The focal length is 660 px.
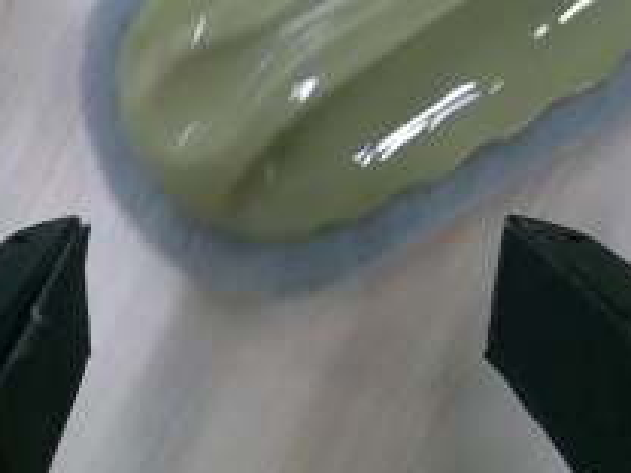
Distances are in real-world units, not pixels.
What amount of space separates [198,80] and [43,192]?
0.057 m

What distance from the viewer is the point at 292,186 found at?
0.128 metres

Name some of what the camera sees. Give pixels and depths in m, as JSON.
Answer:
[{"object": "scrubber", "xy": [401, 50], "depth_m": 0.123}]

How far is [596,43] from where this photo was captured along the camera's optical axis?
0.441 ft

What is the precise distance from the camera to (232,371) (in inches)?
6.13

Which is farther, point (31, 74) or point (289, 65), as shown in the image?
point (31, 74)

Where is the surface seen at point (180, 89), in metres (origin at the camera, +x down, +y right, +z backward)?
(-0.027, -0.025, -0.119)

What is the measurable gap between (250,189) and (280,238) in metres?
0.012

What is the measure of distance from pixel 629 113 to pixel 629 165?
0.012 meters

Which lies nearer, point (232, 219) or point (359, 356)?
point (232, 219)

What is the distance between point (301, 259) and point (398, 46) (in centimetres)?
5.5

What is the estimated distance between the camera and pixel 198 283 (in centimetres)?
15.5

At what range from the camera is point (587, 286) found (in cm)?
8.6

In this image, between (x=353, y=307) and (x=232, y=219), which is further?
(x=353, y=307)

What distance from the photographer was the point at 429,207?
0.156 m

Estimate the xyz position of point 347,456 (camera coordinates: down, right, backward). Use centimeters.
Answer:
(5.1, 0.7, -15.8)

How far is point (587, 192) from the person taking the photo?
0.162 meters

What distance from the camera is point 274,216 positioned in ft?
0.425
